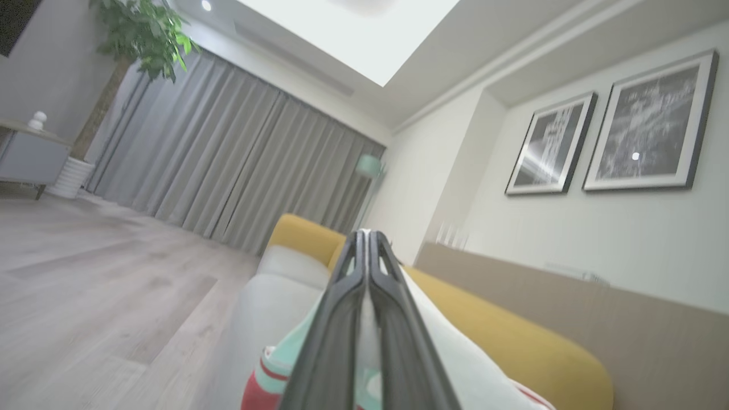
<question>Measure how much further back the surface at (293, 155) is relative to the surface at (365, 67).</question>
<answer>70 cm.</answer>
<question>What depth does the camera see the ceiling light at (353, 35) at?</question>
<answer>250 cm.</answer>
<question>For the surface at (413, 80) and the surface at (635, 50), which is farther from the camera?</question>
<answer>The surface at (413, 80).</answer>
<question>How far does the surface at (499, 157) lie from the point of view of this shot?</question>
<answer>205 cm.</answer>
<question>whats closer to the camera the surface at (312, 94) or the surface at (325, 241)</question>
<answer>The surface at (325, 241).</answer>
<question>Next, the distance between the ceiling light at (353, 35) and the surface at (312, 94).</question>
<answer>123 cm.</answer>
